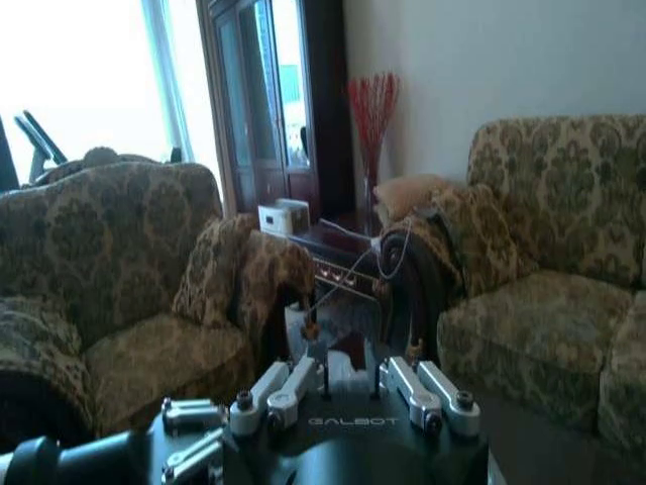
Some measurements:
[request] Camera distance of the point at x=80, y=288?
[reply] 4.6 ft
[request] please estimate depth for the point at x=573, y=258
[reply] 4.7 ft
[request] What's the 3D distance the point at x=278, y=144 to the point at x=317, y=62?
[reply] 2.2 ft
[request] Estimate how far from the lens the point at x=278, y=144 is.
[reply] 9.6 ft
[request] Report the depth value at the point at x=452, y=335.
[reply] 4.2 ft
[request] Which has more distance from the camera: the point at x=317, y=62 or the point at x=194, y=303?
[reply] the point at x=317, y=62
[request] How far off is the point at x=66, y=171 from whoever took this picture?
[reply] 4.9 ft
